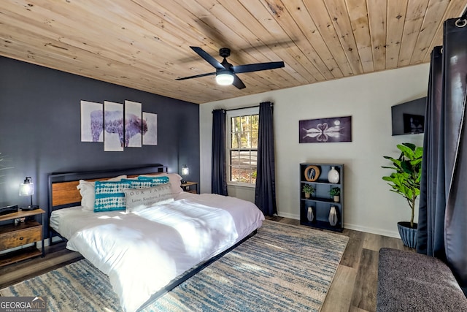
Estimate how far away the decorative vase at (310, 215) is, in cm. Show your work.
Edges: (310, 206), (310, 222)
True size ≈ 28.9 cm
Size in pixels = 222 − 206 = 16 px
Focal length ≈ 220 px
Depth = focal length × true size / size in pixels = 220 × 28.9 / 16 = 397.4 cm
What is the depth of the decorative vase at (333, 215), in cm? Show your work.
Edges: (333, 206), (333, 226)
True size ≈ 34.6 cm
Size in pixels = 226 − 206 = 20 px
Depth = focal length × true size / size in pixels = 220 × 34.6 / 20 = 380.6 cm
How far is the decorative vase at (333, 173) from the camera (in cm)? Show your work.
Edges: (333, 166), (333, 183)
True size ≈ 29.3 cm
Size in pixels = 183 − 166 = 17 px
Depth = focal length × true size / size in pixels = 220 × 29.3 / 17 = 379.2 cm
